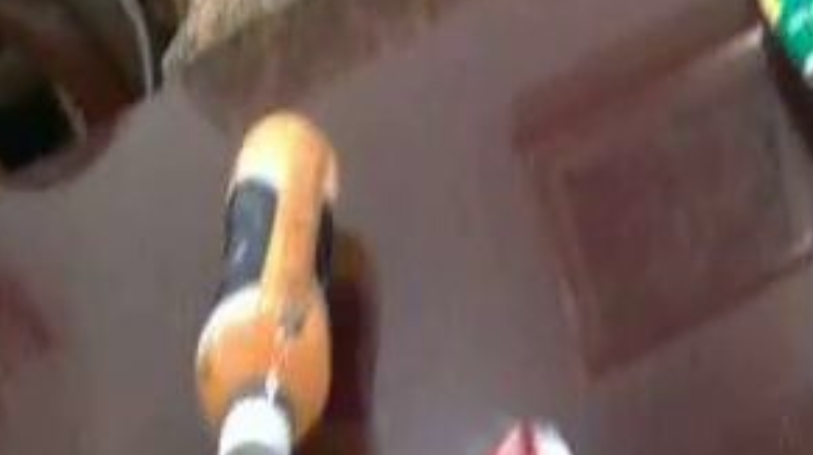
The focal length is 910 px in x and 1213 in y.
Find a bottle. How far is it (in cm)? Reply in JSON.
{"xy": [264, 339], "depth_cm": 40.1}
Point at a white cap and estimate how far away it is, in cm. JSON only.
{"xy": [258, 428], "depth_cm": 38.1}
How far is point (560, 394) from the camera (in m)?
0.389
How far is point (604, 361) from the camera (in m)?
0.390
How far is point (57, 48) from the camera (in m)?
1.257
